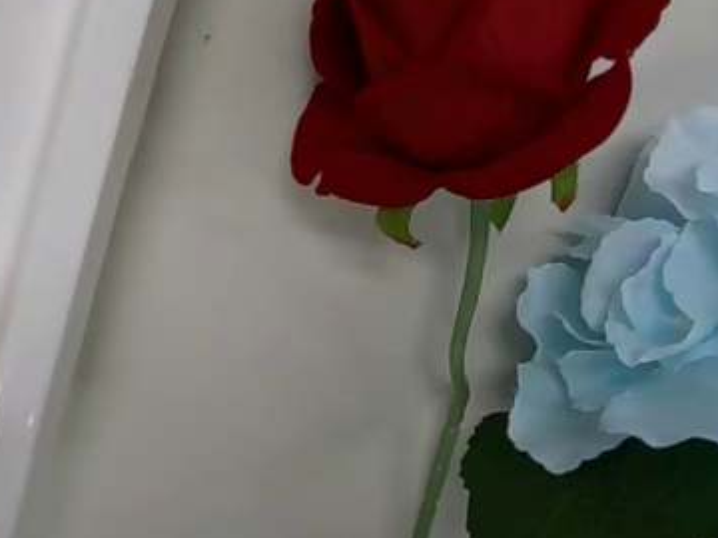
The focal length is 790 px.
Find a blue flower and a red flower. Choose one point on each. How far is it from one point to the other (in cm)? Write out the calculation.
Blue flower: pixel (649, 329), depth ≈ 20.9 cm
Red flower: pixel (475, 42), depth ≈ 16.6 cm
Difference in the image plane ≈ 8.7 cm
Depth difference = 20.9 - 16.6 = 4.3 cm
Straight-line distance = √(difference in the image plane² + depth difference²) = √(8.7² + 4.3²) = 9.7 cm
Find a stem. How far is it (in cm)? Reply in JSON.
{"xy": [479, 224], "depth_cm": 24.3}
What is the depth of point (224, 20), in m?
0.214
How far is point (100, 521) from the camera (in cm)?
23.4
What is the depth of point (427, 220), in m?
0.241
